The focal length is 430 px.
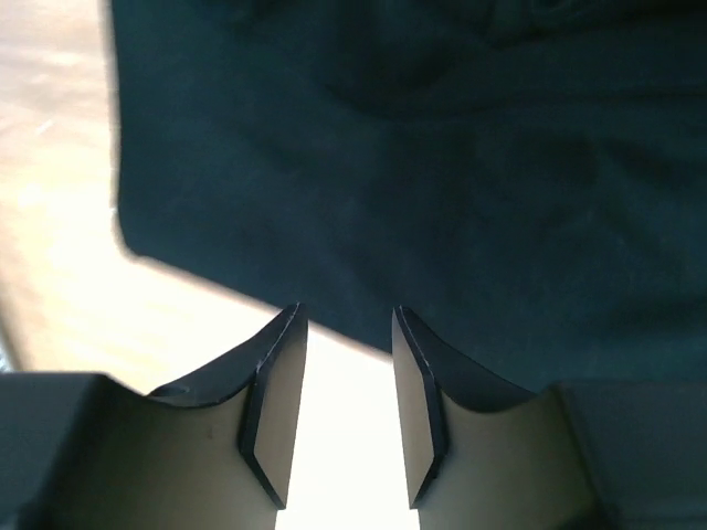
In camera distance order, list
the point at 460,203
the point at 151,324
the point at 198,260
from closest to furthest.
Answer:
1. the point at 460,203
2. the point at 198,260
3. the point at 151,324

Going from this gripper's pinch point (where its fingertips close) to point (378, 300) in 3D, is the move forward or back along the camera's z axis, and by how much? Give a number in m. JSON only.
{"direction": "forward", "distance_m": 0.061}

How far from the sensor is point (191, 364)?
0.291 meters

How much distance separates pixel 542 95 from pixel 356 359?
157 mm

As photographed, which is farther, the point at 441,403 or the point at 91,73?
the point at 91,73

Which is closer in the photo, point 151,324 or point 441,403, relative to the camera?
point 441,403

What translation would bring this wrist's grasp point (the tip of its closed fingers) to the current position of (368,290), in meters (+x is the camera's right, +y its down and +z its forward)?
(0.009, -0.005, 0.061)

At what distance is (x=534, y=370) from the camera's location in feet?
0.640

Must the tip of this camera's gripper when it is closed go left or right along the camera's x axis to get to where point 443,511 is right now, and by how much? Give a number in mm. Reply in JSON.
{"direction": "right", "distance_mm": 18}

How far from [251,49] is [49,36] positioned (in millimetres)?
119

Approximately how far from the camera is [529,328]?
0.623ft

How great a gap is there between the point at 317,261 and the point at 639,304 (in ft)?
0.453

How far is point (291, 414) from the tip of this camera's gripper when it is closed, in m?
0.042

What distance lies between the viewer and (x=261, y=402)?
0.267 feet

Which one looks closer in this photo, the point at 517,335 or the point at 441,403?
the point at 441,403

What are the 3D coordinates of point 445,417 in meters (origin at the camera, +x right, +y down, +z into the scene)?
(0.014, 0.023, 0.066)

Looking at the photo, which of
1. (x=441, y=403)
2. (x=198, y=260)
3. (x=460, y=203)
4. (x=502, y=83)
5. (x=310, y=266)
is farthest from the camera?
(x=198, y=260)

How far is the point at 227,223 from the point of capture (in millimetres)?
223

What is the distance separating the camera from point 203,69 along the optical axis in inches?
7.59

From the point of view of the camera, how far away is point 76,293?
0.302m

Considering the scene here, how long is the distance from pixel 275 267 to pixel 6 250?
0.747 ft

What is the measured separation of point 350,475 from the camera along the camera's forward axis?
0.284 metres

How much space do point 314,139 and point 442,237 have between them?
0.070m

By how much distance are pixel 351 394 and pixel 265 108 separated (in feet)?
0.529

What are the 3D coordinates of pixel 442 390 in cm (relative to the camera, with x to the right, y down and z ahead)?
(1.5, 2.2, 7.6)

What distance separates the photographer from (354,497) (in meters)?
0.293

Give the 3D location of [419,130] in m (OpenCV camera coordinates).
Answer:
(0.025, -0.053, 0.171)
